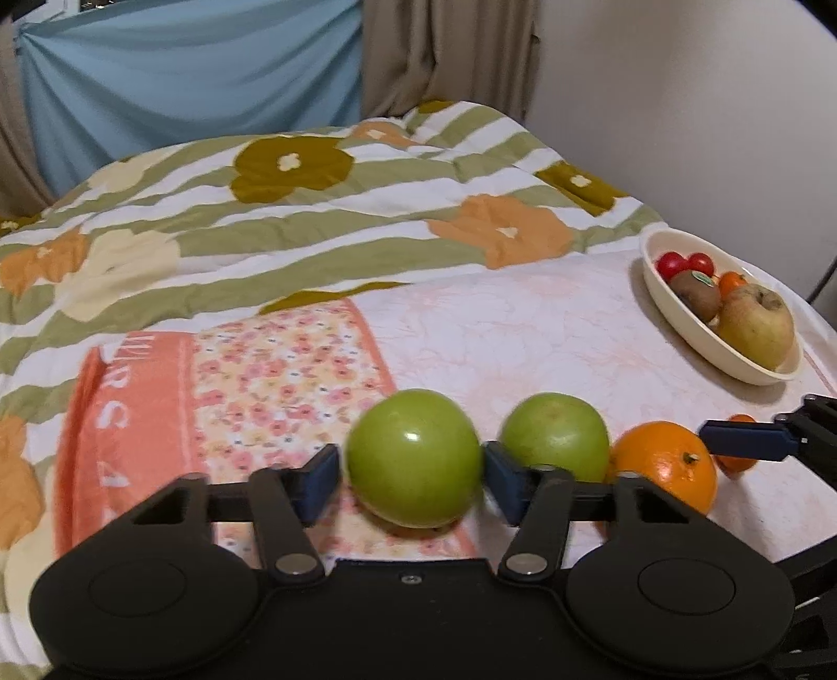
<question>Determine whether the round green apple at (414, 456) is wider than 6 cm. Answer yes or no.</question>
<answer>No</answer>
